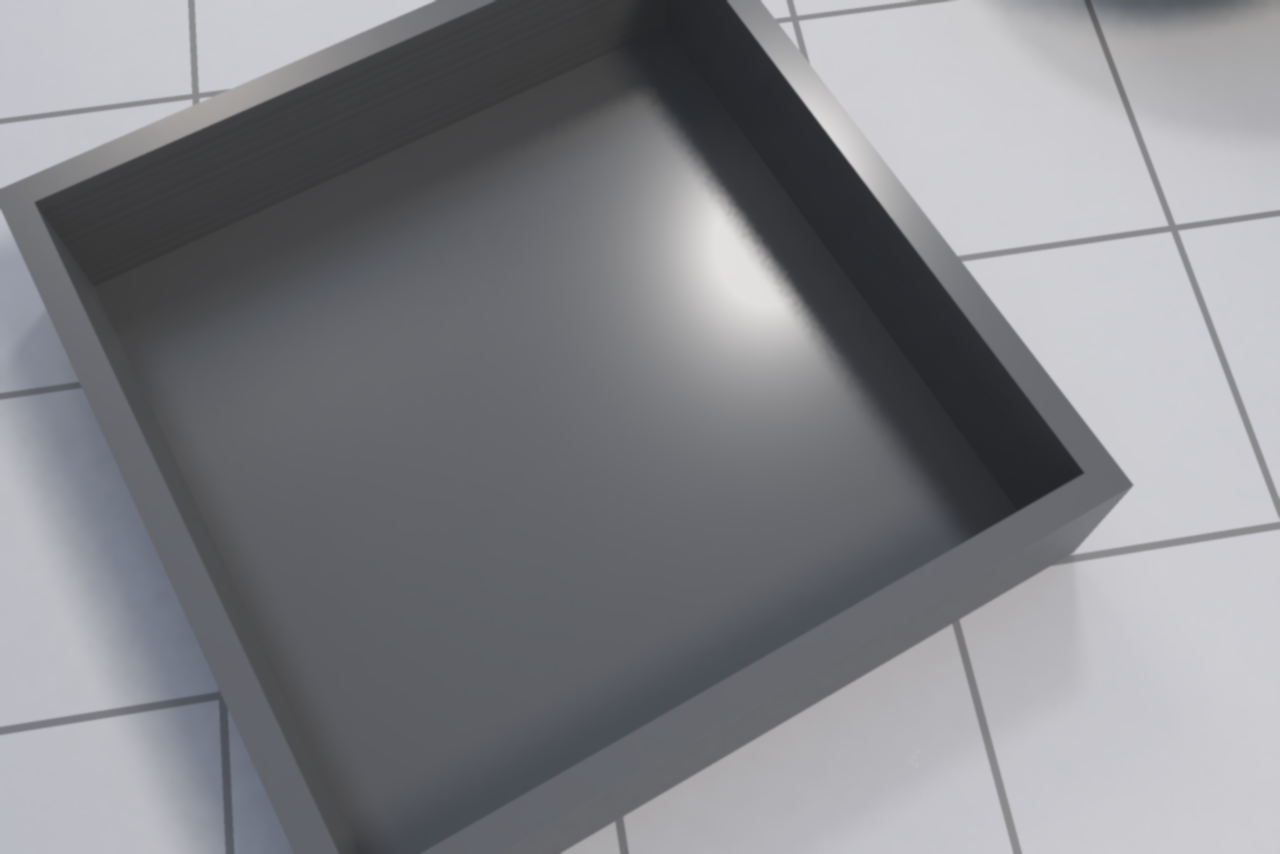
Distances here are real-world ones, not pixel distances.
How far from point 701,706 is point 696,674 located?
2.8 cm

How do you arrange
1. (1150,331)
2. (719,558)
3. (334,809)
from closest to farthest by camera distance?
(334,809) → (719,558) → (1150,331)

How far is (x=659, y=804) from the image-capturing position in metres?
0.202

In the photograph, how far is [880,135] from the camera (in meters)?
0.250

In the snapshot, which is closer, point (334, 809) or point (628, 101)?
point (334, 809)

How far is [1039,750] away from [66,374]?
165 millimetres

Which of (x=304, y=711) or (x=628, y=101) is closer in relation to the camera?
(x=304, y=711)

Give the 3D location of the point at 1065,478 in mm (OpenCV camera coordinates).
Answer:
(61, 7, 198)

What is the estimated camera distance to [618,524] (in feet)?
0.709

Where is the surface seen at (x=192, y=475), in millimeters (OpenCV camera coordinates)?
(-70, 8, 219)

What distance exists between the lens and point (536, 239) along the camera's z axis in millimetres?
237

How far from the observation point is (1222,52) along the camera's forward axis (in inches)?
10.16

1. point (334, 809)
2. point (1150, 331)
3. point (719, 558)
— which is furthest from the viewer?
point (1150, 331)

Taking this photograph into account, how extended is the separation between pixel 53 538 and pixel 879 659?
129 millimetres

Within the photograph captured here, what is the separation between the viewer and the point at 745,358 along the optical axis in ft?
0.748

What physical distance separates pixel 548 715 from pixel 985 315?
0.284 feet

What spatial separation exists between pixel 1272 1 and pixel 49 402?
0.232 meters

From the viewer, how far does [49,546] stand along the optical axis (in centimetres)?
21.7

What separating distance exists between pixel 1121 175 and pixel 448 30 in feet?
0.394

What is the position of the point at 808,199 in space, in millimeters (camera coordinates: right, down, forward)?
(28, -38, 234)

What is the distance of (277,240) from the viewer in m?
0.237

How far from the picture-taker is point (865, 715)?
0.680ft

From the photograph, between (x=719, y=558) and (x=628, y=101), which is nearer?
(x=719, y=558)
